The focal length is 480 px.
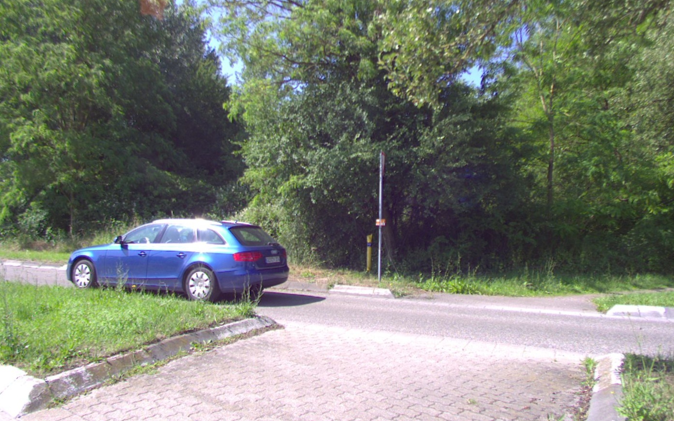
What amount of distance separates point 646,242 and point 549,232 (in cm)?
260

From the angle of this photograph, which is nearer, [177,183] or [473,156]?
[473,156]

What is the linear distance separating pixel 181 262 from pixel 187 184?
15186 millimetres

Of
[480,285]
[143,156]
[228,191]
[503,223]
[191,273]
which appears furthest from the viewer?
[143,156]

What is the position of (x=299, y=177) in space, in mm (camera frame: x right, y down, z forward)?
(-1038, -884, 13065)

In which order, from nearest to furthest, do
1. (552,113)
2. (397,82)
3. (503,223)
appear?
(397,82) < (503,223) < (552,113)

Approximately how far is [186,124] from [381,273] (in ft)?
79.3

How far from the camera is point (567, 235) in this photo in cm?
1357

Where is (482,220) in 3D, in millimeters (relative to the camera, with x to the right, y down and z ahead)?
(4150, 260, 13930)

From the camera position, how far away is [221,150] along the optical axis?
94.3ft

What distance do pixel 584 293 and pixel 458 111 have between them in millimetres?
4900

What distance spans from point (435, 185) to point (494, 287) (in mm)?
2673

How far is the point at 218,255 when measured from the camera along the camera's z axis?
7.87 metres

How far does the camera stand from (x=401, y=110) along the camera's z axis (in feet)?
40.6

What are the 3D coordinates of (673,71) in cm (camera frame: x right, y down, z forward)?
(644, -258, 946)

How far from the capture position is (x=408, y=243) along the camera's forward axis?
1508cm

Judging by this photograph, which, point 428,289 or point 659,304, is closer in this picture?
point 659,304

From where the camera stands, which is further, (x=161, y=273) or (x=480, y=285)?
(x=480, y=285)

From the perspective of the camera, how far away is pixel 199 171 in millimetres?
26327

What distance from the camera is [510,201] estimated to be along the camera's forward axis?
41.9 feet

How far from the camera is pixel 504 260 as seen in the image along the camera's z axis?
1447 cm

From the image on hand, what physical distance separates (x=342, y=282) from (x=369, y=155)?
2.81 meters

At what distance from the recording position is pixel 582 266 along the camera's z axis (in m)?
13.5
